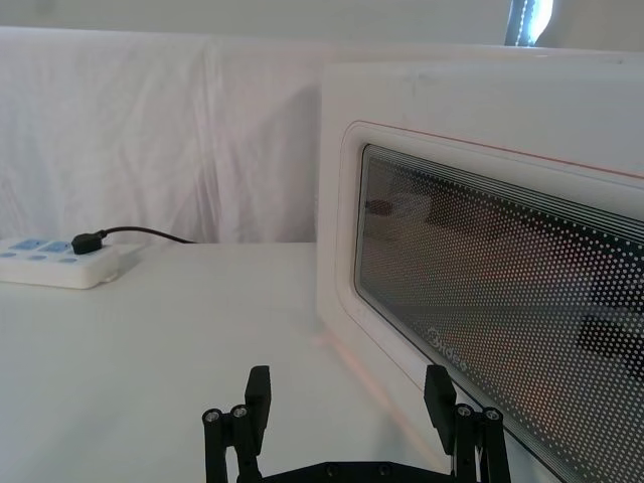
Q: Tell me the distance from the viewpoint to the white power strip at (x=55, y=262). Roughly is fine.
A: Approximately 48 cm.
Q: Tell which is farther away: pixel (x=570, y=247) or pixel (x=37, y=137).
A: I'd go with pixel (x=37, y=137).
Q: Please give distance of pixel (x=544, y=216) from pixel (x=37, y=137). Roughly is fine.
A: Roughly 69 cm.
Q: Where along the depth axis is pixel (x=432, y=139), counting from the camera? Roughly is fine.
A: Close to 22 cm.
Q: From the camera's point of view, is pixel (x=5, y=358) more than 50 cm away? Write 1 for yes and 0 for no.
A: 0
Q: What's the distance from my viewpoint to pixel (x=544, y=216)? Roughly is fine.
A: Maybe 17 cm.
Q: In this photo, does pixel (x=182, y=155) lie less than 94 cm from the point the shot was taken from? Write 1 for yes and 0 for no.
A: 1
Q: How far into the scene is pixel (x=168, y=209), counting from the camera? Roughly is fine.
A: Close to 66 cm.
